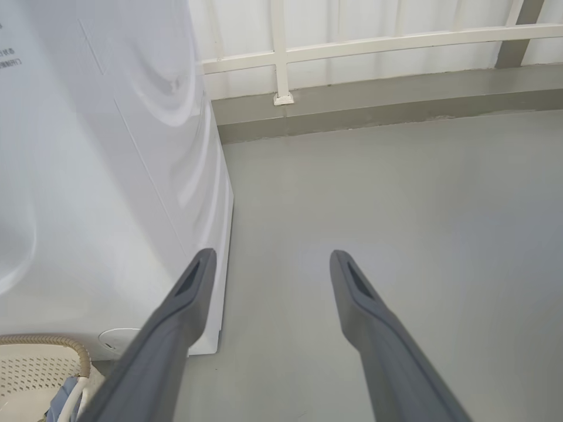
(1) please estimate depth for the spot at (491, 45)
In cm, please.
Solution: Roughly 107.4 cm.
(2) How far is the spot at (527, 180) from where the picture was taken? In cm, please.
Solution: Estimated at 72.0 cm.
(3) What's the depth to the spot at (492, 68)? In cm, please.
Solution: I'd estimate 111.5 cm.
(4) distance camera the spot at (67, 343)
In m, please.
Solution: Roughly 0.361 m from the viewpoint.
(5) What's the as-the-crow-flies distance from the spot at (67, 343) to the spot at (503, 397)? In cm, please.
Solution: It comes to 58.2 cm.
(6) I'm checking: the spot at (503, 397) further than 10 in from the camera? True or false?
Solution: true
